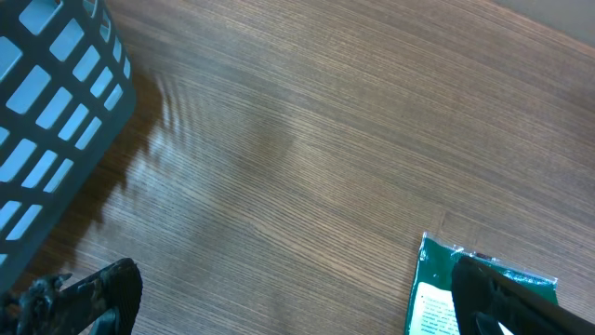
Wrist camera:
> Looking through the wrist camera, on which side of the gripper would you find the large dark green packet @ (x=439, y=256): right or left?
right
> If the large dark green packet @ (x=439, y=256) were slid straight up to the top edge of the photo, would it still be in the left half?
no
